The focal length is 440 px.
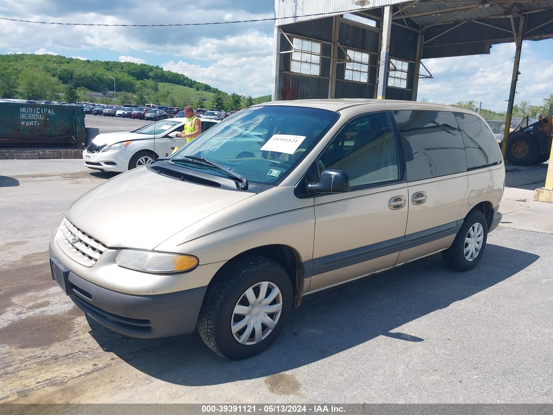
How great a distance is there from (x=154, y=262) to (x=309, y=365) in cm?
130

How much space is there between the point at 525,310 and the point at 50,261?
4.14 meters

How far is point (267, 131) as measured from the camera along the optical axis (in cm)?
389

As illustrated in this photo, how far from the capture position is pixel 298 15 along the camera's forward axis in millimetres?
16109

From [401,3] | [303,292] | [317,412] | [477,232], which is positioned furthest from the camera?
[401,3]

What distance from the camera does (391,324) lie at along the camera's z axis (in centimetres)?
374

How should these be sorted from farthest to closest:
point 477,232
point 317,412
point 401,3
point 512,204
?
1. point 401,3
2. point 512,204
3. point 477,232
4. point 317,412

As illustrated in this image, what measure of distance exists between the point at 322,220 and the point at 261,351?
3.46 ft

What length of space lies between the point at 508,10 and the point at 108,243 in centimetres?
2133

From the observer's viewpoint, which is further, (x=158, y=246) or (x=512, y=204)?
(x=512, y=204)

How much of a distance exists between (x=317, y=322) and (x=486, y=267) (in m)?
2.72

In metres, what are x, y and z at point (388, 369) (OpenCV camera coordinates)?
(0.78, 1.13, 3.08)

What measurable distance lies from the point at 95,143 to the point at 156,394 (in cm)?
924

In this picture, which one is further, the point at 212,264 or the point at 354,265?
the point at 354,265

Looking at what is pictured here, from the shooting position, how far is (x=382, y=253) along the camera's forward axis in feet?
12.7

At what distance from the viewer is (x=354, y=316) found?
3857 millimetres

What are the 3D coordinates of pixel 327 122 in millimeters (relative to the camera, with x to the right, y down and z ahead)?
(423, -699, 3641)

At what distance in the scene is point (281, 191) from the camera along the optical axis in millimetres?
3146

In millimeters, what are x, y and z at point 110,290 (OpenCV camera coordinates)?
(-1008, 507, 2689)

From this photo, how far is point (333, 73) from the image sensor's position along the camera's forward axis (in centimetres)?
2133

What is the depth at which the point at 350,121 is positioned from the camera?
3.70 meters

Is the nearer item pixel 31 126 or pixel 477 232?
pixel 477 232

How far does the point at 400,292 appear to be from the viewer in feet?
14.6
